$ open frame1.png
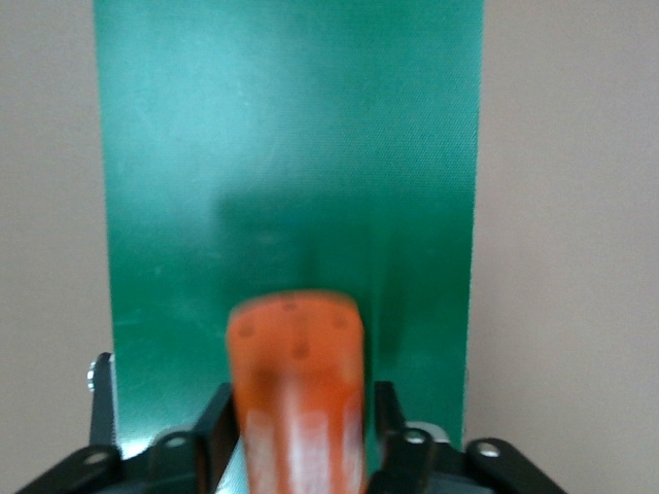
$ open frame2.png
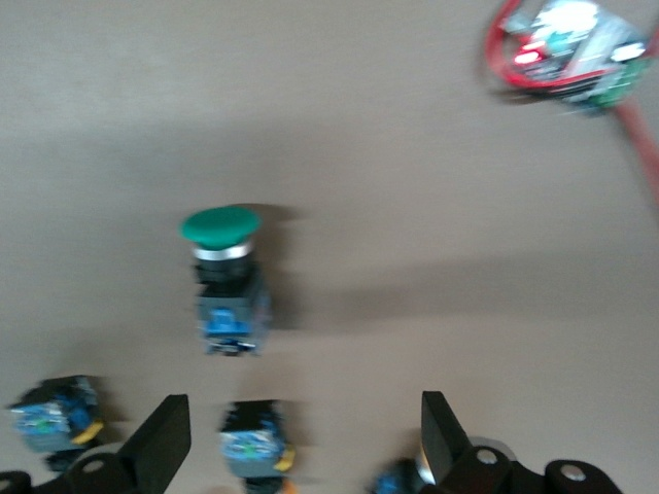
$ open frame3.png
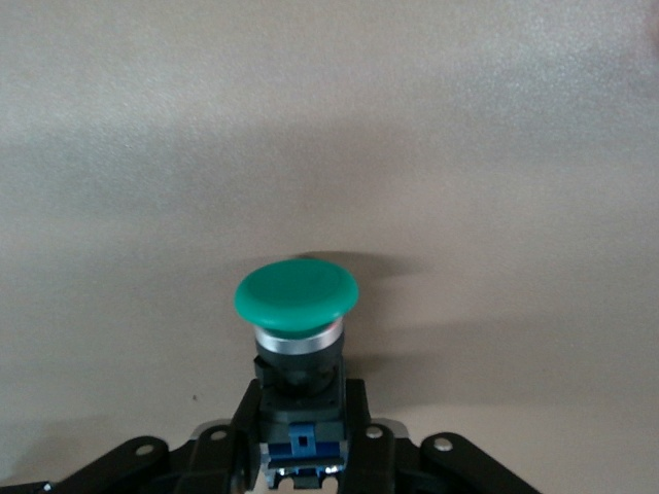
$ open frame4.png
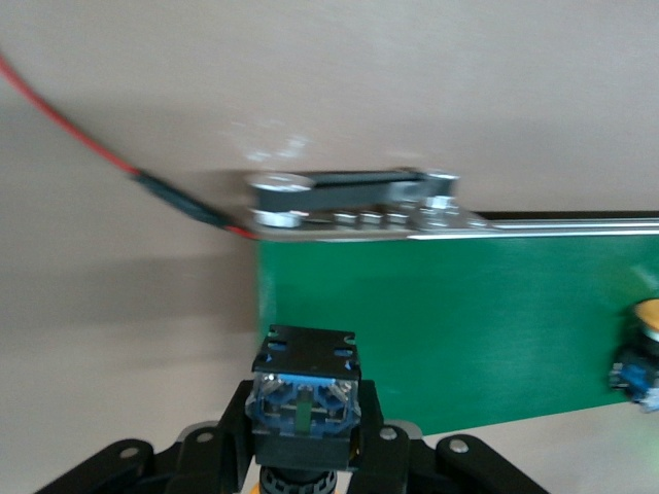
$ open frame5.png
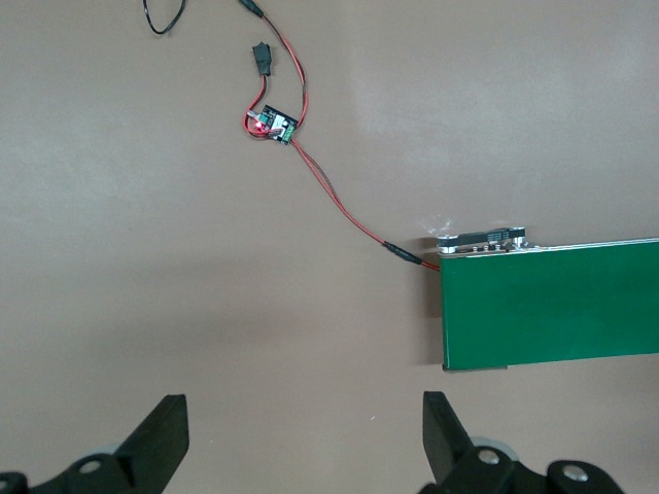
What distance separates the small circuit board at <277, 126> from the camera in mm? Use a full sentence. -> From the viewpoint of this photo, the small circuit board at <277, 126> is 525 mm away.
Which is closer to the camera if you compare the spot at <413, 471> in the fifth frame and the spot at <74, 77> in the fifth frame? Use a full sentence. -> Checking the spot at <413, 471> in the fifth frame against the spot at <74, 77> in the fifth frame, the one with less depth is the spot at <74, 77> in the fifth frame.
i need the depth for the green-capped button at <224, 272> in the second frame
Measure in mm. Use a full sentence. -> The depth of the green-capped button at <224, 272> in the second frame is 204 mm.
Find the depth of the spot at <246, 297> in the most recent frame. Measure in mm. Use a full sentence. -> The image puts the spot at <246, 297> in the most recent frame at a depth of 573 mm.
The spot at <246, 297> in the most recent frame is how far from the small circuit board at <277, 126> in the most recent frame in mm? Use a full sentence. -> Measured in 3D, the distance from the small circuit board at <277, 126> in the most recent frame to the spot at <246, 297> in the most recent frame is 242 mm.
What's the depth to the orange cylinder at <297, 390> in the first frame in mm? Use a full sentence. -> The distance from the camera to the orange cylinder at <297, 390> in the first frame comes out to 122 mm.
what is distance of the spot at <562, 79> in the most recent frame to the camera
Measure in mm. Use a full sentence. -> The spot at <562, 79> in the most recent frame sits 525 mm from the camera.
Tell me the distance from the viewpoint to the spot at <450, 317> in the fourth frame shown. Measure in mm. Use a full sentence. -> Relative to the camera, the spot at <450, 317> in the fourth frame shown sits at a depth of 239 mm.
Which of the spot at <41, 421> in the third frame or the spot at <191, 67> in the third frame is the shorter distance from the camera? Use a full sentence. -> From the camera's viewpoint, the closer of the spot at <41, 421> in the third frame and the spot at <191, 67> in the third frame is the spot at <191, 67> in the third frame.
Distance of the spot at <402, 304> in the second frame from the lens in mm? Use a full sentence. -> The spot at <402, 304> in the second frame has a depth from the camera of 237 mm.
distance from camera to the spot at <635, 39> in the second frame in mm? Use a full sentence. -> Looking through the camera, the spot at <635, 39> in the second frame is about 172 mm away.
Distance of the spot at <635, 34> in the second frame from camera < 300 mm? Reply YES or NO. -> YES.
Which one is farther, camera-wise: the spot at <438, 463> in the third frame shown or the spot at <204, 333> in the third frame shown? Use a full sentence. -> Seen from the camera, of the spot at <438, 463> in the third frame shown and the spot at <204, 333> in the third frame shown the further one is the spot at <204, 333> in the third frame shown.
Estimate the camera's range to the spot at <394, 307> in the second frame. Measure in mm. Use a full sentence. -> In camera coordinates, the spot at <394, 307> in the second frame has a depth of 238 mm.
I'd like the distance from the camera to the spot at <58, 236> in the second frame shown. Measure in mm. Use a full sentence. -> The spot at <58, 236> in the second frame shown has a depth from the camera of 238 mm.
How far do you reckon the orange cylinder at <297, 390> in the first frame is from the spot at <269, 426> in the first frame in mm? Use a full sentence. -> The spot at <269, 426> in the first frame lies at a distance from the orange cylinder at <297, 390> in the first frame of about 16 mm.
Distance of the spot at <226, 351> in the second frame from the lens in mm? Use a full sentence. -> In camera coordinates, the spot at <226, 351> in the second frame has a depth of 221 mm.
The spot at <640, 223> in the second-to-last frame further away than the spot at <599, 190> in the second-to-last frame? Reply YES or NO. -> NO.
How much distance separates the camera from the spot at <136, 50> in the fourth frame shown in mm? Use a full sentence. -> From the look of it, the spot at <136, 50> in the fourth frame shown is 203 mm from the camera.
